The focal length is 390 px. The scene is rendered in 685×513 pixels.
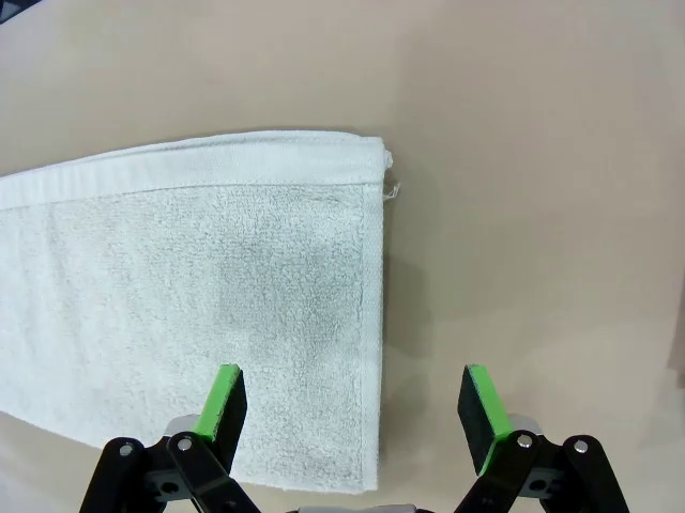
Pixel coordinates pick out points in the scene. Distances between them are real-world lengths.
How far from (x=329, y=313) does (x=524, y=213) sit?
9.4cm

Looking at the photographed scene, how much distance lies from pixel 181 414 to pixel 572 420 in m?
0.210

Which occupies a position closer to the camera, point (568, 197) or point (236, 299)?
point (568, 197)

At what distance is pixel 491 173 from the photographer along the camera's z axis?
0.145 meters

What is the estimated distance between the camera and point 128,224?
165mm

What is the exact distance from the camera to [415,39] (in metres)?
0.134

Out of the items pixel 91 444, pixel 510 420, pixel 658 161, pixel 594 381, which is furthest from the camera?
pixel 91 444

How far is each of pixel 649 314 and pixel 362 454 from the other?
0.162m

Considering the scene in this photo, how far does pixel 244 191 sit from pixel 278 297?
0.048 metres

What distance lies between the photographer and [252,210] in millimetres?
157

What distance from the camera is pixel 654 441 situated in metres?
0.170

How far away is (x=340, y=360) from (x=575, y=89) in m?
0.159

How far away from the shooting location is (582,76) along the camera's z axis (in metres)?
0.129

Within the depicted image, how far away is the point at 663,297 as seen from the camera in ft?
0.487

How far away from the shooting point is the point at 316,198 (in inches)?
5.97

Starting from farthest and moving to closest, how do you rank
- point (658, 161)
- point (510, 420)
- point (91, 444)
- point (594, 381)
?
1. point (91, 444)
2. point (594, 381)
3. point (658, 161)
4. point (510, 420)

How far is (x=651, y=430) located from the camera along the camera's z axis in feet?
0.551

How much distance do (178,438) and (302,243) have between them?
0.092 m

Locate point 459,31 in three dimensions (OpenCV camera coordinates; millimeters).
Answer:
(46, -95, 131)

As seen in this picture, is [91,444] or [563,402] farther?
[91,444]

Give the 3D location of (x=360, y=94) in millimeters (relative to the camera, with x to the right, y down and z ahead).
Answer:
(6, -68, 142)

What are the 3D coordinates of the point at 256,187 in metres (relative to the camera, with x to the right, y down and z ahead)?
(-0.036, -0.033, 0.154)
